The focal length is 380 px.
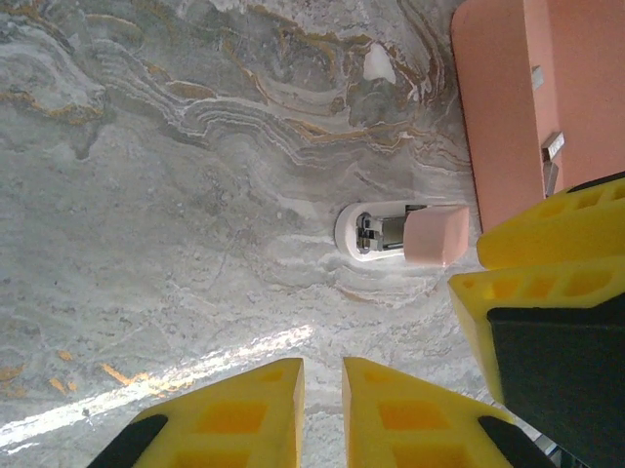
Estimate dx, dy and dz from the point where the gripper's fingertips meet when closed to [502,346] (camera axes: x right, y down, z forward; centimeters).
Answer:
(4.7, -0.5, 0.7)

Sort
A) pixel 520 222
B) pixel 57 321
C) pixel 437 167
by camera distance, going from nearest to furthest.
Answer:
1. pixel 57 321
2. pixel 520 222
3. pixel 437 167

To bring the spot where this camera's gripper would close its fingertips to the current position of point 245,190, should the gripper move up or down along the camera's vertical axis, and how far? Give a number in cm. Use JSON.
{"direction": "up", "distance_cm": 5.2}

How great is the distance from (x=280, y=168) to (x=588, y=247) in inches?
4.43

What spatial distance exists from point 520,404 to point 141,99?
14.9 centimetres

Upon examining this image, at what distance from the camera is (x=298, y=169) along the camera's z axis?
0.535 ft

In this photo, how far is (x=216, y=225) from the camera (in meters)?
0.144

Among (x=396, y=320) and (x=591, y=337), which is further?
(x=396, y=320)

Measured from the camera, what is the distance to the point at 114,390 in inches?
5.07

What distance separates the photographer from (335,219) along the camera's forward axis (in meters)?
0.178

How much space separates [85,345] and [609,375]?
14.4 centimetres

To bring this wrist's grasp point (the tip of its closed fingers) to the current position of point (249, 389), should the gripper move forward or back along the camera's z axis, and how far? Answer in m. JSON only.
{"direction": "back", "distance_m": 0.020}

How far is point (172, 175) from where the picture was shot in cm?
13.3

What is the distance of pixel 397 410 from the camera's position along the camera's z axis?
0.069 metres

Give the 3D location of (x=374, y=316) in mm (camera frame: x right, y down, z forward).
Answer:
(30, 42, 199)

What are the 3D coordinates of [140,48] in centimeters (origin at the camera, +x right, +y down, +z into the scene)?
(-5.8, -6.1, 12.3)

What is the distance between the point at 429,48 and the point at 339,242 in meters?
0.117

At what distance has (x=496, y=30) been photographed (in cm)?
19.1

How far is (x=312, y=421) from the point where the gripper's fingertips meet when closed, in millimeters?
103

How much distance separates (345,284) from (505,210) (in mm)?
108

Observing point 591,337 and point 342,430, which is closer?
point 591,337

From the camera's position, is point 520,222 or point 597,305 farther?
point 520,222

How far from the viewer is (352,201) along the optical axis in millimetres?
182

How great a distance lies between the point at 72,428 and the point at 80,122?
0.098 metres

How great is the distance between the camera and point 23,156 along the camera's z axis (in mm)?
109

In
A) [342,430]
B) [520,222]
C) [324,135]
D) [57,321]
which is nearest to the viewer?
[57,321]

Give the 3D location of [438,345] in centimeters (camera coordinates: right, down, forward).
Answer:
(7.5, 6.8, 23.4)
